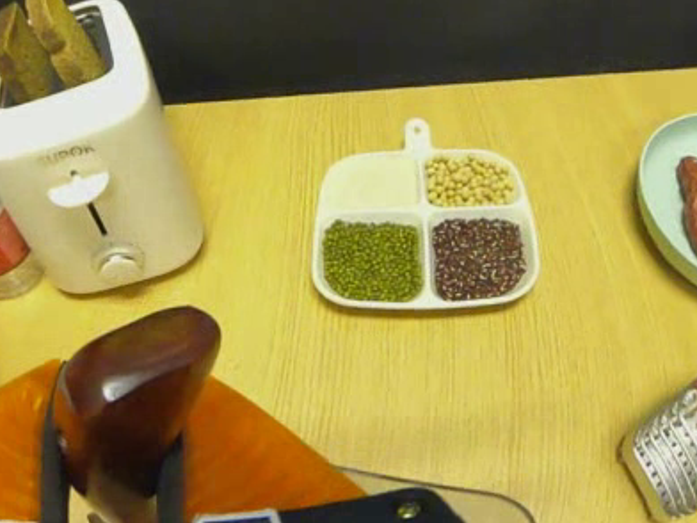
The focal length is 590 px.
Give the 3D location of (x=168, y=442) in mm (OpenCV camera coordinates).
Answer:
(-31, 41, 103)

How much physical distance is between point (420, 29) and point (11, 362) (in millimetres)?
535

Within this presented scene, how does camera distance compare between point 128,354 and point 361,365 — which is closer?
point 128,354

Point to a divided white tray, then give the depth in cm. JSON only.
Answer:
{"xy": [425, 225], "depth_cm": 42.1}

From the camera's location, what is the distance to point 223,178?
0.484 m

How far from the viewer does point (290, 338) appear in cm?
38.1

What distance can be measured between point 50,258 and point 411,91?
382mm

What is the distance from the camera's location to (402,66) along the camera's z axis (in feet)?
2.016

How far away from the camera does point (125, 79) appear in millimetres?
317

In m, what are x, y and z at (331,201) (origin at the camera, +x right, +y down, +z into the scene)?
(-0.013, -0.052, 0.445)

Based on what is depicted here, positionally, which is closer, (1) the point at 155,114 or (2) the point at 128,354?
(2) the point at 128,354

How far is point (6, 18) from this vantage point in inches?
12.50

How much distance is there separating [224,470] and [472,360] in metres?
0.280

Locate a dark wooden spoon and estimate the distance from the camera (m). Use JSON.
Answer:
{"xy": [128, 388], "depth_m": 0.091}

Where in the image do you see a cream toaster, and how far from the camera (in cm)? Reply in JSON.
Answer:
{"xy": [84, 171], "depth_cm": 30.6}

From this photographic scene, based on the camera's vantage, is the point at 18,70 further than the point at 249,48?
No

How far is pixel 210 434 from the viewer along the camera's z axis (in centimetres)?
11.6

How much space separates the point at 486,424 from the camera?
33.3cm

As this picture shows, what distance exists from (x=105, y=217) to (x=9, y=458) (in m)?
0.276

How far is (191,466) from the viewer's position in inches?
4.08
